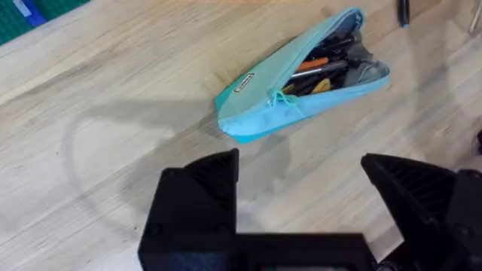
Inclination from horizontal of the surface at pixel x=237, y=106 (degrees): 67 degrees
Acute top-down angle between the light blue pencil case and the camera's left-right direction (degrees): 28 degrees
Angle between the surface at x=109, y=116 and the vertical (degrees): 90 degrees
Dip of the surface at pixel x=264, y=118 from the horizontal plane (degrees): 66 degrees
